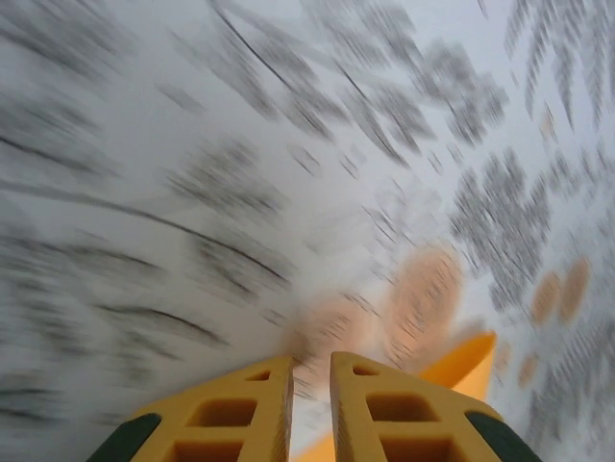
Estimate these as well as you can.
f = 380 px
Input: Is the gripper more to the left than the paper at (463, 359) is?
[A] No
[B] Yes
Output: B
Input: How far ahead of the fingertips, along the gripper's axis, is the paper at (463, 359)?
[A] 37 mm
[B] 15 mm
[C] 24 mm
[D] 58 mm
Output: A
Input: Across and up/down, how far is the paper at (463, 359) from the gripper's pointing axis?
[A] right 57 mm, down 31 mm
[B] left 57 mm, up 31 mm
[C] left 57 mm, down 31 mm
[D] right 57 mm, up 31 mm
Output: A
